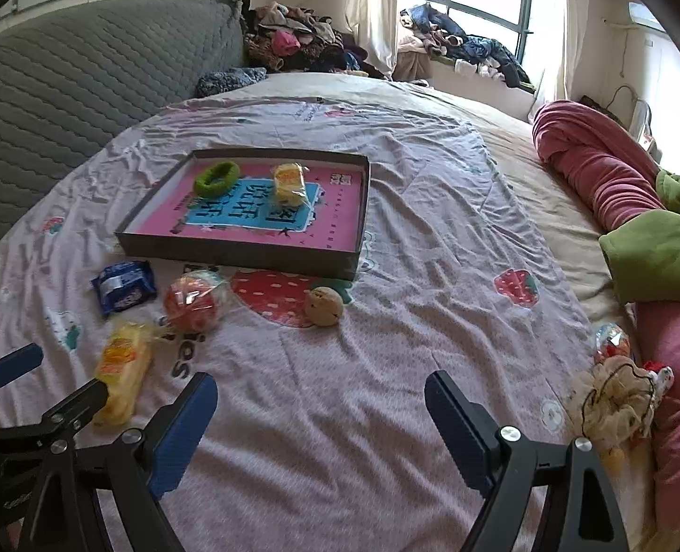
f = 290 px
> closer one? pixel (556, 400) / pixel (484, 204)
Between pixel (556, 400) and pixel (484, 204), the one more in the foreground is pixel (556, 400).
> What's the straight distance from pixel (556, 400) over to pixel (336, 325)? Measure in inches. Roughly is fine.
Pixel (336, 325) lies at a distance from pixel (556, 400) of about 9 in.
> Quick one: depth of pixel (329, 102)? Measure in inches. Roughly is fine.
The distance from the camera to pixel (329, 102) is 29 in.
